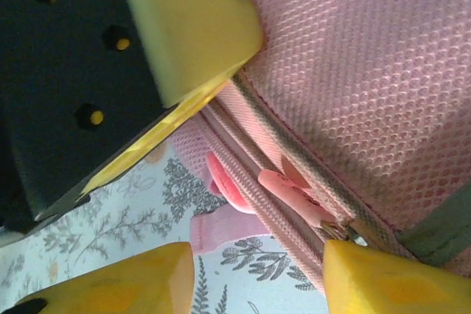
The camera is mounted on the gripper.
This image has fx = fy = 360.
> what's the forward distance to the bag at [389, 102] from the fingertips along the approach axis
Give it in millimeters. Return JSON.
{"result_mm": 5}
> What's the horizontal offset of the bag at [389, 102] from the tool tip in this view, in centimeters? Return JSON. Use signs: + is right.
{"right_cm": 2.9}
